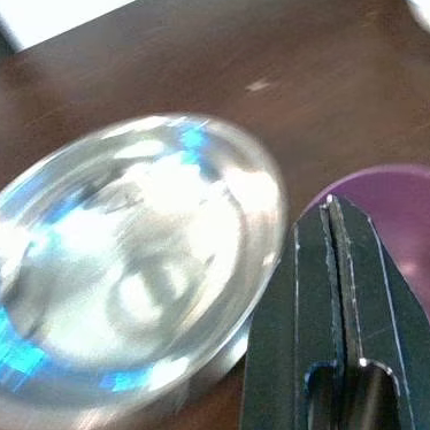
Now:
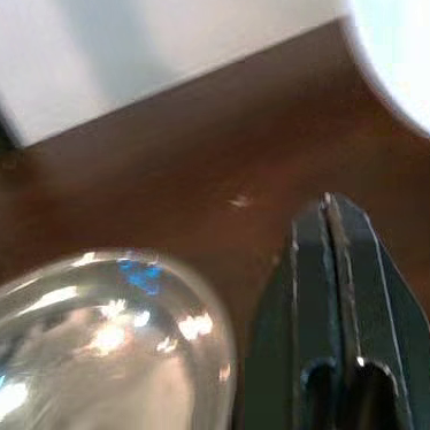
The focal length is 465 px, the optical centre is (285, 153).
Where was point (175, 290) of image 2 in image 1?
[222, 150]
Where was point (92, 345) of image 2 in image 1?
[150, 201]
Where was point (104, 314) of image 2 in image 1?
[156, 175]
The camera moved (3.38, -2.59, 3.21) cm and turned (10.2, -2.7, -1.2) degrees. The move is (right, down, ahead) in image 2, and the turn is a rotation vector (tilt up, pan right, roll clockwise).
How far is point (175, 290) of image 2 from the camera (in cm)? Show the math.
Match in image 1: (222, 150)
Lens distortion: small
With the camera's turn undone = (222, 150) rotated by (-10.2, 2.7, 1.2) degrees = (243, 232)
Parallax in x = 243 - 175 = 68 px
Pixels from centre = 243 - 285 = -42 px
Depth = (focal length * move right - pixels from centre * move ahead) / parallax = (465 * 3.38 - (-42) * 3.21) / 68 = (1571.7 - (-134.82)) / 68 = 1706.52 / 68 = 25.1 cm
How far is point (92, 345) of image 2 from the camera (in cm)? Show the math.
Match in image 1: (150, 201)
Lens distortion: small
With the camera's turn undone = (150, 201) rotated by (-10.2, 2.7, 1.2) degrees = (167, 283)
Parallax in x = 167 - 92 = 75 px
Pixels from centre = 167 - 285 = -118 px
Depth = (focal length * move right - pixels from centre * move ahead) / parallax = (465 * 3.38 - (-118) * 3.21) / 75 = (1571.7 - (-378.78)) / 75 = 1950.48 / 75 = 26.0 cm
